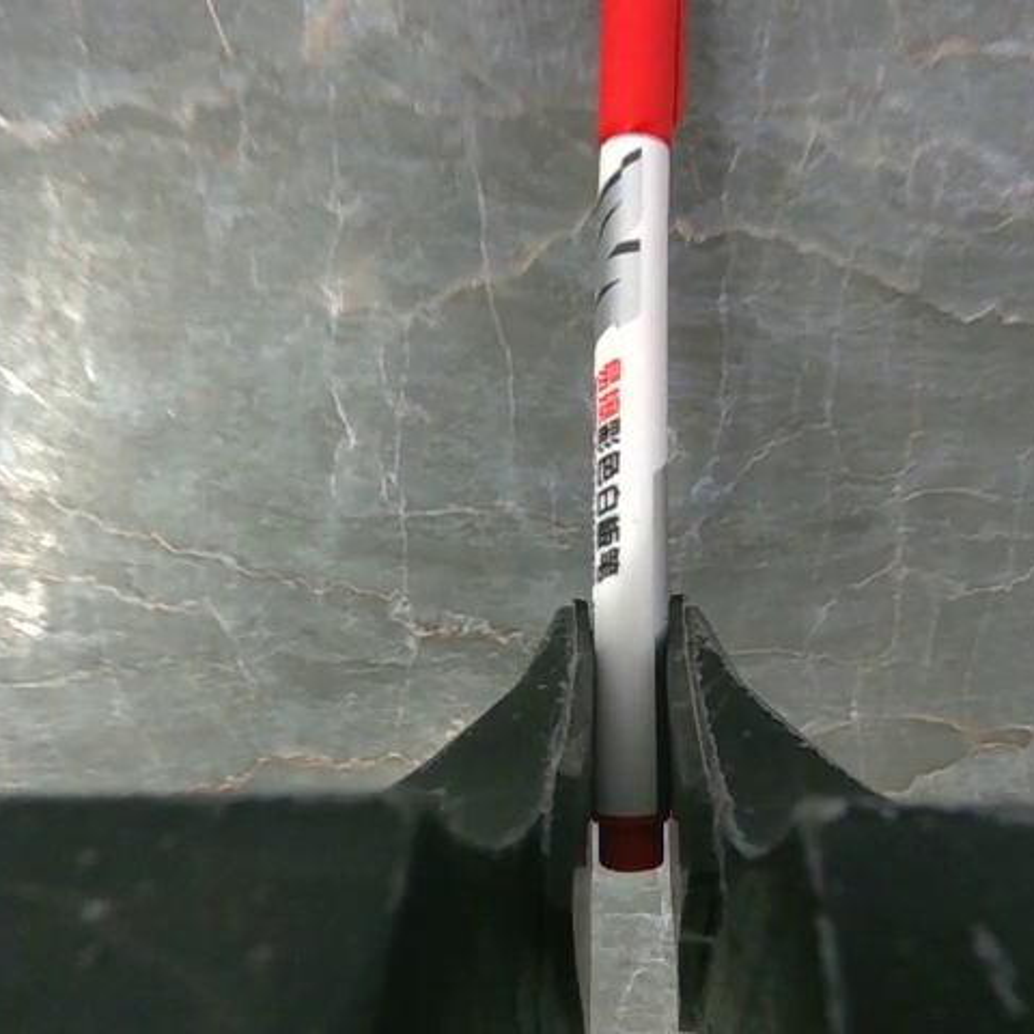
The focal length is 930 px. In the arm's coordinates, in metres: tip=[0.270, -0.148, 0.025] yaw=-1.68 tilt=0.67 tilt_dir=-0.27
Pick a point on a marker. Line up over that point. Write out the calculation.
Marker: at (640, 246)
Spot straight below the gripper: (636, 624)
Error right in the image ~ 0.000 m
Error up in the image ~ 0.057 m
Image right, in the arm's axes = (cos(yaw), sin(yaw)) = (cos(-1.68), sin(-1.68)) = (-0.109, -0.994)
Image up, in the arm's axes = (-sin(yaw), cos(yaw)) = (0.994, -0.109)
Move = error right * image right + error up * image up = 0.000 * (-0.109, -0.994) + 0.057 * (0.994, -0.109) = (0.057, -0.006) m
Target = tip + move = (0.270, -0.148) + (0.057, -0.006) = (0.327, -0.154) m
Length of the move = sqrt(0.057**2 + (-0.006)**2) = 0.057 m
Already lined up (within 0.02 m)? 0.057 >= 0.02, so no
